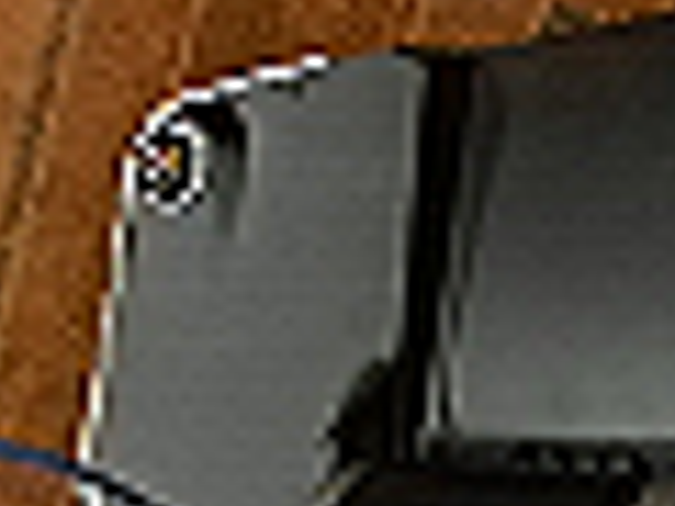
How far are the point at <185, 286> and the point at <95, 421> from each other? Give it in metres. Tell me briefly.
approx 0.103 meters

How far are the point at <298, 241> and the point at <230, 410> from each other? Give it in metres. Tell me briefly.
approx 0.107 meters

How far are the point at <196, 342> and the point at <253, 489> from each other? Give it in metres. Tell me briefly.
approx 0.095 meters

